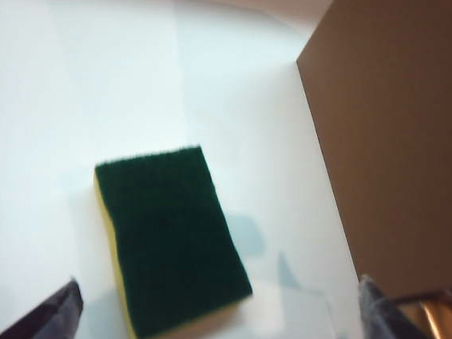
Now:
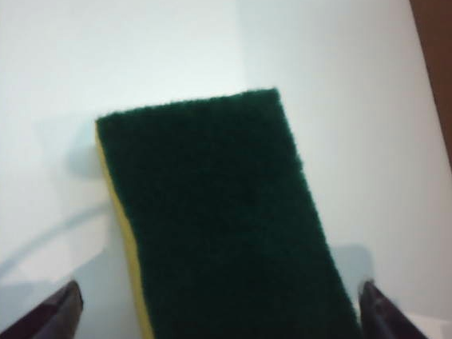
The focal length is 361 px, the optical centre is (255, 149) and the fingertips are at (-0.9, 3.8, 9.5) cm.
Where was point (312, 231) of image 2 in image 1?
[220, 225]
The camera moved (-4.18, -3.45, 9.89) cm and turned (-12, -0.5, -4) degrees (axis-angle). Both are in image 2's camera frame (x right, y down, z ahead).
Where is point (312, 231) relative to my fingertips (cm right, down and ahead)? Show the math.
Match in image 1: (220, 225)
Lens distortion: small
Corrected for the turn = (220, 225) rotated by (12, 0.5, 4) degrees = (221, 146)
Disparity in x = 221 - 312 = -91 px
Pixels from centre = 221 - 255 = -34 px
Depth = (focal length * move right - pixels from centre * move ahead) / disparity = (361 * (-4.18) - (-34) * 9.89) / (-91) = (-1508.98 - (-336.26)) / (-91) = -1172.72 / (-91) = 12.9 cm
Right of the camera = (x - centre x) * depth / focal length = (312 - 255) * 12.9 / 361 = 2.0 cm
Down from the camera = (y - centre y) * depth / focal length = (231 - 149) * 12.9 / 361 = 2.9 cm
From the fingertips = (right, down, depth) - fingertips = (2.0, 2.9, 12.9) - (-0.9, 3.8, 9.5) = (2.9, -0.9, 3.4) cm
Would closing now pinch that exact spot? no
